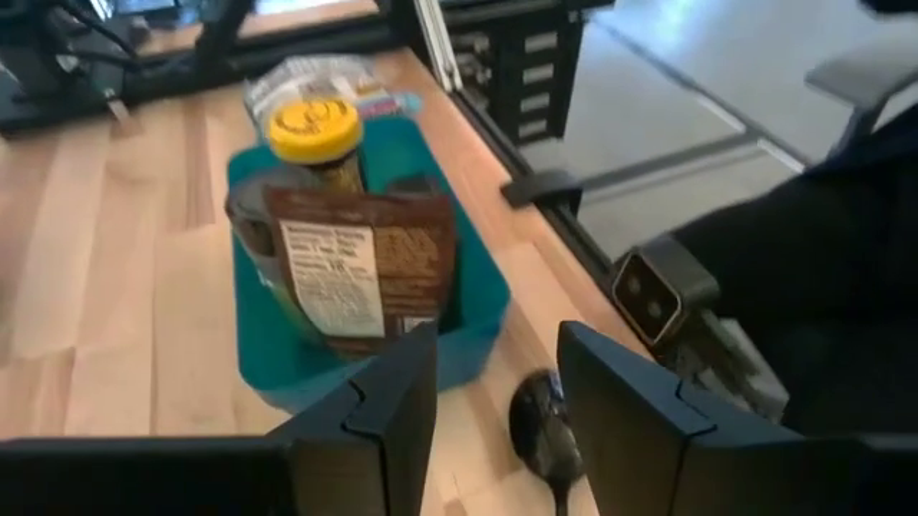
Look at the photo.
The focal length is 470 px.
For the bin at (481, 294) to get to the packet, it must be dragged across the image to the left.
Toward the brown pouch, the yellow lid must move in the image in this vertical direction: down.
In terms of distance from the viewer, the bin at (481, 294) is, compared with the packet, closer.
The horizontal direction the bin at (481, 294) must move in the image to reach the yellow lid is left.
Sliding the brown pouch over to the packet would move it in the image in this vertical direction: up.
